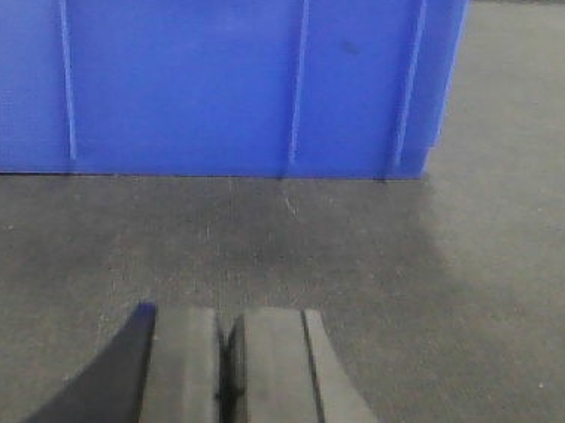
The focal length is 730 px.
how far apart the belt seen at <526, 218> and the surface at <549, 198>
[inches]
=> 1.5 inches.
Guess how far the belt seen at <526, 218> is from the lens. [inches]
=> 18.0 inches.
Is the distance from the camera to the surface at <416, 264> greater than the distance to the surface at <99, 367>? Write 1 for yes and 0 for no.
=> 1
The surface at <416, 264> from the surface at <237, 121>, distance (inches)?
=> 5.4 inches.
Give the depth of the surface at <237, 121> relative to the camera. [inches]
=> 17.5 inches.
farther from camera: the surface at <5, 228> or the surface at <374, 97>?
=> The surface at <374, 97>.
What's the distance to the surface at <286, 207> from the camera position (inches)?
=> 17.2 inches.
